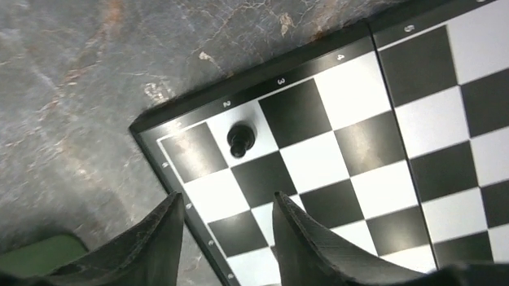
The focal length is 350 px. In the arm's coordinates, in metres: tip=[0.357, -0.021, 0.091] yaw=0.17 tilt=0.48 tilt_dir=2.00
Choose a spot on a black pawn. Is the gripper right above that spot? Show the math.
Black pawn: at (242, 135)
Going straight down, the gripper lands at: (237, 164)
Gap right in the picture ≈ 0.001 m
Gap up in the picture ≈ 0.011 m
Picture right, in the arm's axes = (cos(yaw), sin(yaw)) = (cos(0.17), sin(0.17)) = (0.986, 0.169)
Picture up, in the arm's axes = (-sin(yaw), cos(yaw)) = (-0.169, 0.986)
Move = gap right × picture right + gap up × picture up = 0.001 × (0.986, 0.169) + 0.011 × (-0.169, 0.986) = (-0.001, 0.011) m
Target = tip + move = (0.357, -0.021) + (-0.001, 0.011) = (0.356, -0.010) m
Length of the move = √((-0.001)² + 0.011²) = 0.011 m
Lined up (within 0.02 m)? 0.011 < 0.02, so yes
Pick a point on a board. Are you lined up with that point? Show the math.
Board: at (400, 114)
Going straight down, the gripper lands at: (237, 164)
Gap right in the picture ≈ 0.084 m
Gap up in the picture ≈ 0.024 m
Picture right, in the arm's axes = (cos(yaw), sin(yaw)) = (cos(0.17), sin(0.17)) = (0.986, 0.169)
Picture up, in the arm's axes = (-sin(yaw), cos(yaw)) = (-0.169, 0.986)
Move = gap right × picture right + gap up × picture up = 0.084 × (0.986, 0.169) + 0.024 × (-0.169, 0.986) = (0.079, 0.038) m
Target = tip + move = (0.357, -0.021) + (0.079, 0.038) = (0.436, 0.017) m
Length of the move = √(0.079² + 0.038²) = 0.088 m
Lined up (within 0.02 m)? 0.088 ≥ 0.02, so no
